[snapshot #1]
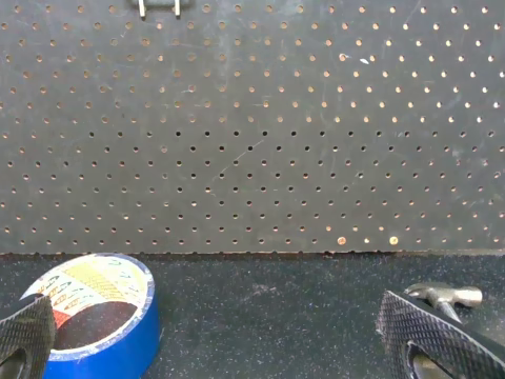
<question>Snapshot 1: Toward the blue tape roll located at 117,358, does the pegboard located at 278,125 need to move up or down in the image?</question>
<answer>down</answer>
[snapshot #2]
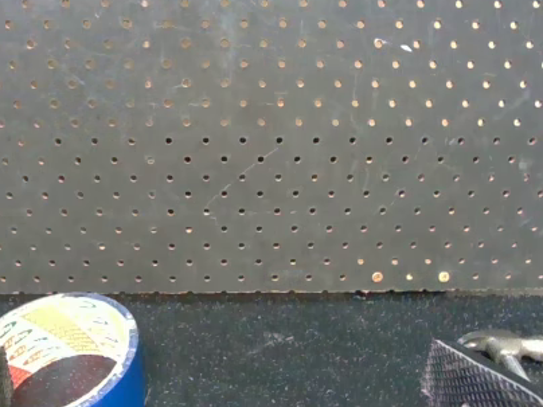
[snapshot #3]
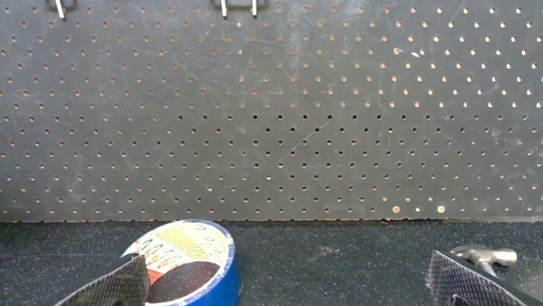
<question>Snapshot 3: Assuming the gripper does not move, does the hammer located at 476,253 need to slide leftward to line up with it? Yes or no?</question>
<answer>yes</answer>
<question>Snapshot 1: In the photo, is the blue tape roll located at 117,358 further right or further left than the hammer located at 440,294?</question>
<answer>left</answer>
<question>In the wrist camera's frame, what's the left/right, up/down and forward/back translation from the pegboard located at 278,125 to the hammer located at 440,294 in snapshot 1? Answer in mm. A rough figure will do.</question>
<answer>right by 125 mm, down by 140 mm, back by 28 mm</answer>
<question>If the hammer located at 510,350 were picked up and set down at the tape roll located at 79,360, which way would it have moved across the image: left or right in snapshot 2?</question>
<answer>left</answer>
